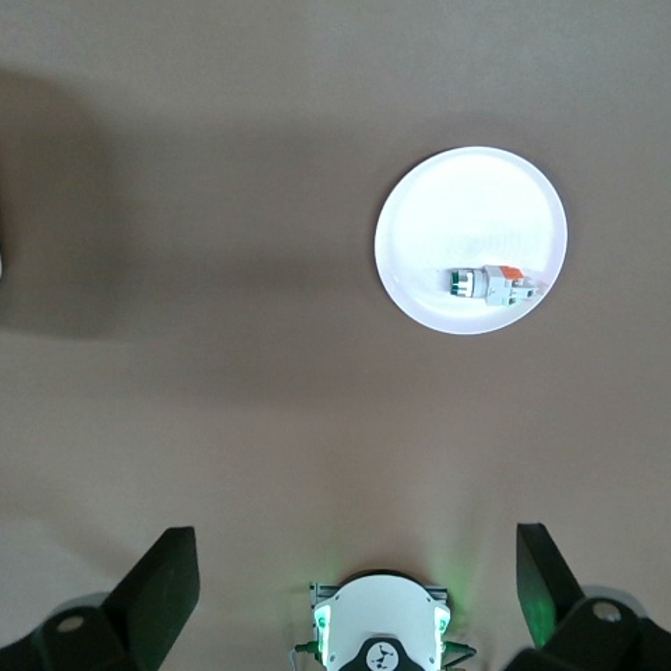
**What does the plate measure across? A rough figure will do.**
18cm

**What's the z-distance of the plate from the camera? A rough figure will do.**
51cm

